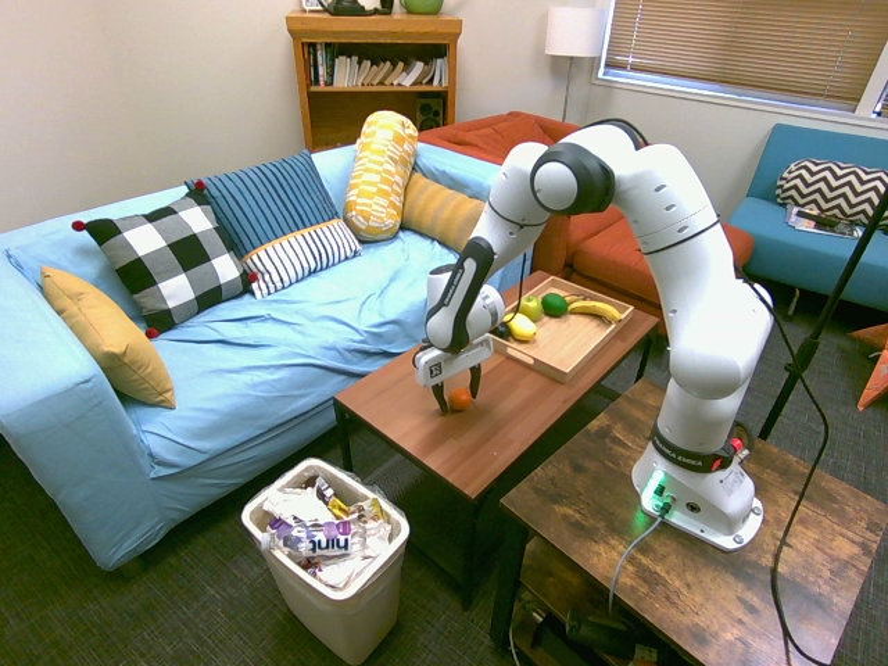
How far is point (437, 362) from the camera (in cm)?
121.4
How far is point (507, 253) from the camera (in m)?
0.95
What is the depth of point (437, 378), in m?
1.23
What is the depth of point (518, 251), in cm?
96.6
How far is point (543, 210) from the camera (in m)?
0.91
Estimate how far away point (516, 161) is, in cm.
88.7
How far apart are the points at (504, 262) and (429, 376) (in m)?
0.35
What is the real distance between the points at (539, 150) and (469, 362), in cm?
53.8
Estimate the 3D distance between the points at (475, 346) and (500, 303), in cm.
17.9
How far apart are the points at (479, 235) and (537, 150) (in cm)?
17.0
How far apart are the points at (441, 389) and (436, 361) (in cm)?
7.8
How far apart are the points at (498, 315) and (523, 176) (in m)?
0.32
